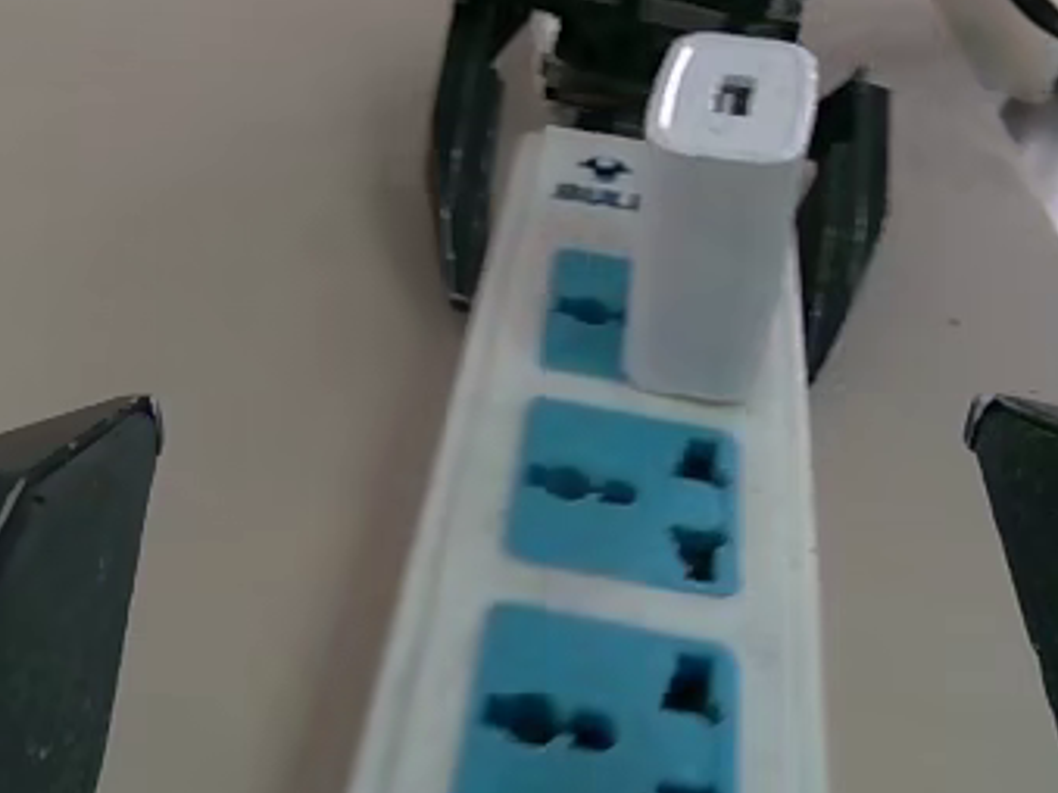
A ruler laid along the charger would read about 2.2 in.
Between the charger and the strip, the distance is 3.0 in.
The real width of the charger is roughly 0.9 in.
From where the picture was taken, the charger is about 6.8 in away.
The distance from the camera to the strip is 5.8 in.
